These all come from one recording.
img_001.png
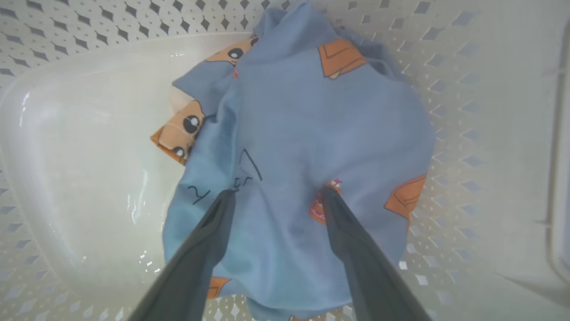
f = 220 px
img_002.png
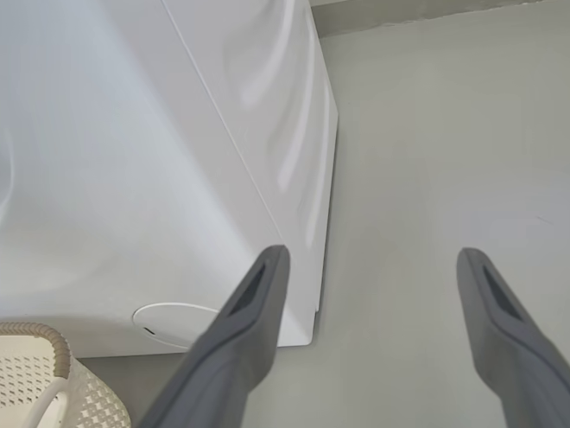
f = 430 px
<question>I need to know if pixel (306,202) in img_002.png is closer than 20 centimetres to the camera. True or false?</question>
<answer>False</answer>
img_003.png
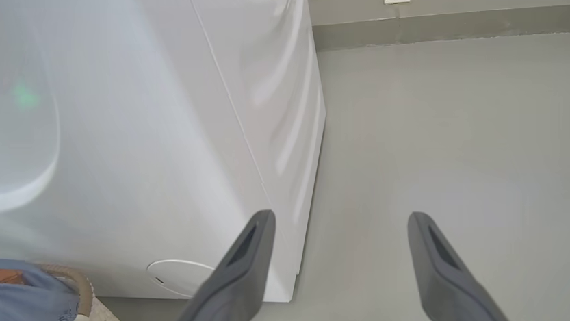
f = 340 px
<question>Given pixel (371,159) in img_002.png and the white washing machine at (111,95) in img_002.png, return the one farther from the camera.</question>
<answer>Pixel (371,159) in img_002.png</answer>
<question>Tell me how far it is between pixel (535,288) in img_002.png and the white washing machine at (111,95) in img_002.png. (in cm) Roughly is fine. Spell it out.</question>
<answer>Forty-two centimetres</answer>
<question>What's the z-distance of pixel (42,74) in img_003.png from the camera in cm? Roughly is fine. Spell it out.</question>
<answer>Twenty-five centimetres</answer>
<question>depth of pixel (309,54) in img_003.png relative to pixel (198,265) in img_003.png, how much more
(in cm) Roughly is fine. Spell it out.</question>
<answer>Nineteen centimetres</answer>
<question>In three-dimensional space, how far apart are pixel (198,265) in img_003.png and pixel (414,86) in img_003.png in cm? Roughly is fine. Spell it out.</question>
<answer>Fifty-nine centimetres</answer>
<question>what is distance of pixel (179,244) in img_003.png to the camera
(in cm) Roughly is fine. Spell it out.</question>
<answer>Thirty-five centimetres</answer>
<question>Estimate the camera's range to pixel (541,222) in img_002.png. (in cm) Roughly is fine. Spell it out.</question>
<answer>Forty-six centimetres</answer>
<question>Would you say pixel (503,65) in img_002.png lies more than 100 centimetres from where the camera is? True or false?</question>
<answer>False</answer>
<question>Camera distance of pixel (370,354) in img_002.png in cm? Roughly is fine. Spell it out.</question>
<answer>Forty-four centimetres</answer>
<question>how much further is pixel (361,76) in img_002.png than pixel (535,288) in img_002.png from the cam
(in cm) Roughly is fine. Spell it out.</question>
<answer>Thirty-seven centimetres</answer>
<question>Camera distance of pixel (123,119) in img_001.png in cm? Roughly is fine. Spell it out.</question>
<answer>Sixteen centimetres</answer>
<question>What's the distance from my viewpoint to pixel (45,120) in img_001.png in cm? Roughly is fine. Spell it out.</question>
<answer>Fourteen centimetres</answer>
